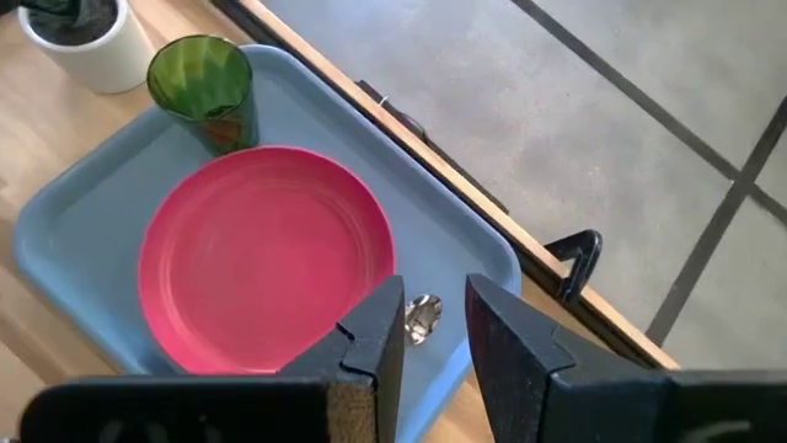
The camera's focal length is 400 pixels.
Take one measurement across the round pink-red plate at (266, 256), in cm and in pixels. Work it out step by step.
Real size ≈ 24.8 cm
Opposite edges: (160, 344), (348, 170)
Size in pixels = √((348 - 160)² + (344 - 170)²) = 256 px
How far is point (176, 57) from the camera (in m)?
0.364
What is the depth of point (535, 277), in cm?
47.5
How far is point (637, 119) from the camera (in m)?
1.627
